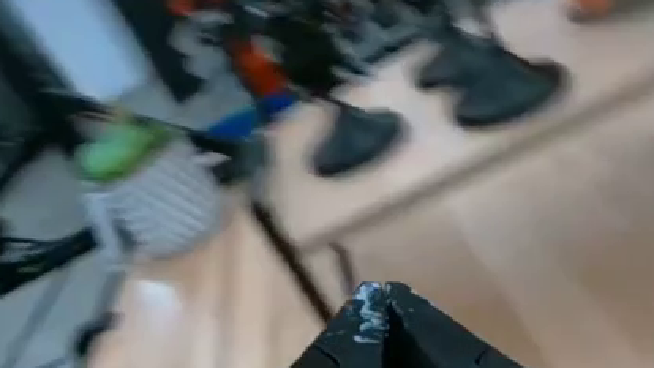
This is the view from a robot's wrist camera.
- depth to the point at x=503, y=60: 28.5 centimeters
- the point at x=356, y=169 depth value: 31.5 centimeters
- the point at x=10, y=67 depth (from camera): 67.7 centimeters
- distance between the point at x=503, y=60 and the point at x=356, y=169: 10.4 centimeters
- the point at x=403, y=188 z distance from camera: 27.4 centimeters
